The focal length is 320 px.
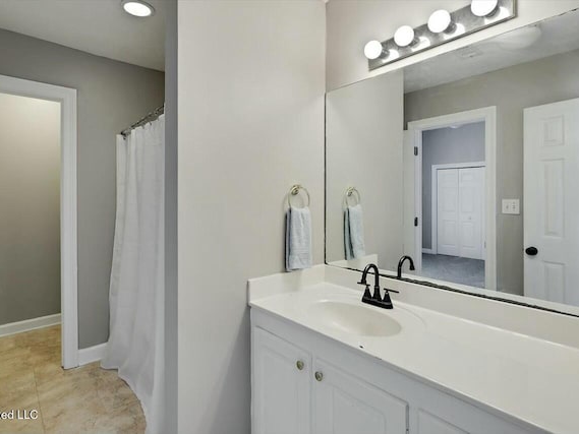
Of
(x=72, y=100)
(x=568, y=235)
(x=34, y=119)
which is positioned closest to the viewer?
(x=568, y=235)

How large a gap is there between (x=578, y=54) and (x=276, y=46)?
3.81 ft

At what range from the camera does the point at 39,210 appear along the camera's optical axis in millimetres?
3146

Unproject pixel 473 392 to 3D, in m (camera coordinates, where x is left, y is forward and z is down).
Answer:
(-0.44, 0.80, 0.42)

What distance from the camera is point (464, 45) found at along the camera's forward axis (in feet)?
4.39

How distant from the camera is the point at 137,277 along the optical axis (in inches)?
84.4

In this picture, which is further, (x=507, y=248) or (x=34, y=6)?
(x=34, y=6)

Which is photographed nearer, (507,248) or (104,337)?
(507,248)

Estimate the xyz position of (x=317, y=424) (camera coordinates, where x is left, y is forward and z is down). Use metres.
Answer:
(-0.10, 1.17, 0.74)

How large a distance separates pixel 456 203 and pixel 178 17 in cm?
138

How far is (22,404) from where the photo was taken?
1.92 m

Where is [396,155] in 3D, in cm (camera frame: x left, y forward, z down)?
(-52, 161, -30)

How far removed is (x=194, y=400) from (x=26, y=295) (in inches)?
109

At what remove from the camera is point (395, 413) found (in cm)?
94

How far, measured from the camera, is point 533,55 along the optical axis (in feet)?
3.96

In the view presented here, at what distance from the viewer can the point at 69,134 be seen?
2304 millimetres

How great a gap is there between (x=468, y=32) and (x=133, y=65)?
2.46m

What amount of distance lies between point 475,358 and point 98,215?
8.48ft

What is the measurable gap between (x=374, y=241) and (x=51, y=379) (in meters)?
2.39

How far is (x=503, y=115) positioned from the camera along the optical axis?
129 cm

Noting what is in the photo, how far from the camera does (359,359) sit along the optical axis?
3.40 ft

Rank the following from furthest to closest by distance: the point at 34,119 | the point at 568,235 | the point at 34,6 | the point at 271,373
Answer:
the point at 34,119, the point at 34,6, the point at 271,373, the point at 568,235

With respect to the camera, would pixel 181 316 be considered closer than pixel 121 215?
Yes
